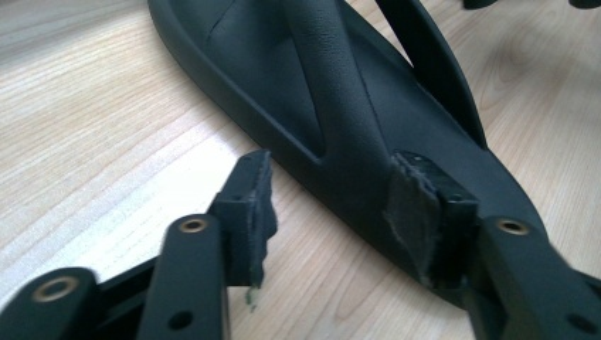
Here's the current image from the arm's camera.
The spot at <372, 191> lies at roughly 5.2in from the camera.
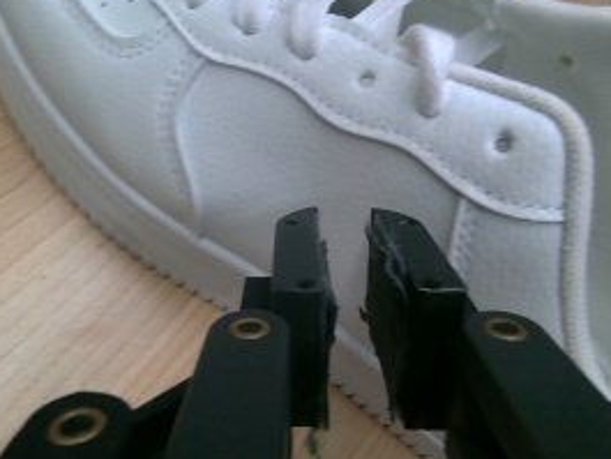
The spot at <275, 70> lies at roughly 4.6in from the camera.
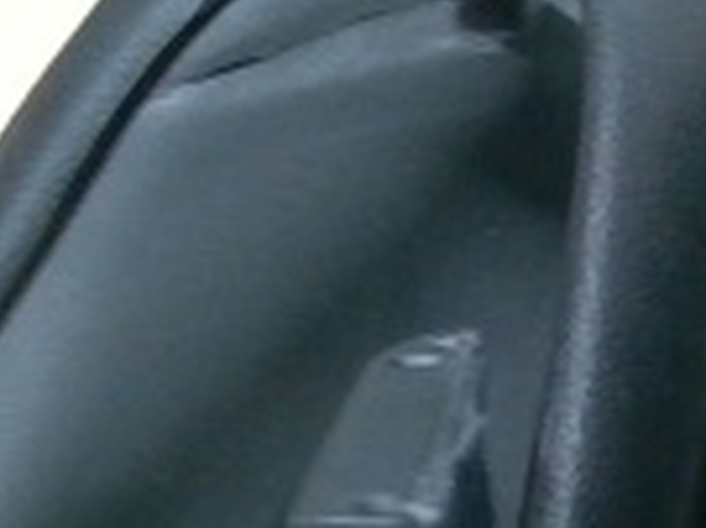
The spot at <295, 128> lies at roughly 7.1in from the camera.
